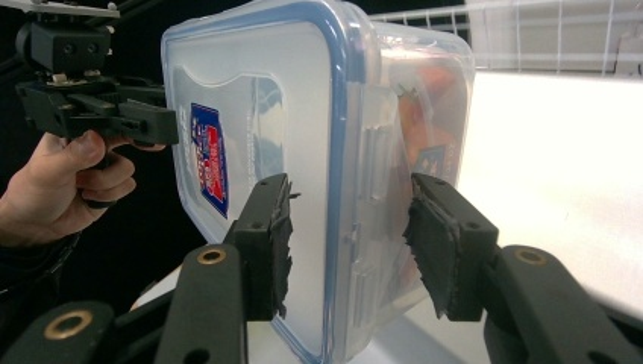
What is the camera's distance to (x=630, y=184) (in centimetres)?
35.7

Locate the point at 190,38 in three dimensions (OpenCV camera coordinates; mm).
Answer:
(-77, -85, 194)

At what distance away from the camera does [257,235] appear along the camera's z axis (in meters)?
0.071

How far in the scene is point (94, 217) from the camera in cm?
31.3

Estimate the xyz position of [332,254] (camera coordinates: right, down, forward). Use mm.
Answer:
(3, 20, 93)

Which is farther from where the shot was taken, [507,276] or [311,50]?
[311,50]

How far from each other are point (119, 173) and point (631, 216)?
492 millimetres

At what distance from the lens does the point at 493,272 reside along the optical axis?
68 millimetres

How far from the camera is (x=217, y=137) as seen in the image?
0.639ft

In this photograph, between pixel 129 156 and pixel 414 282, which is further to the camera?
pixel 129 156

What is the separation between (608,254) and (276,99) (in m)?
0.355

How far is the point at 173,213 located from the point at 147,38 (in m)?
0.634

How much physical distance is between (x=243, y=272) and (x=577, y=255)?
367 millimetres

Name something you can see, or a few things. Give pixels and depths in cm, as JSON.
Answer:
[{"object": "container", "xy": [304, 129], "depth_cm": 10.2}]

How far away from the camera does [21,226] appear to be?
0.284 meters

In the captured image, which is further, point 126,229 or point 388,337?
point 126,229

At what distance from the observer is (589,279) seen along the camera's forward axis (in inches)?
11.63

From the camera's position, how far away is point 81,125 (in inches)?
8.49
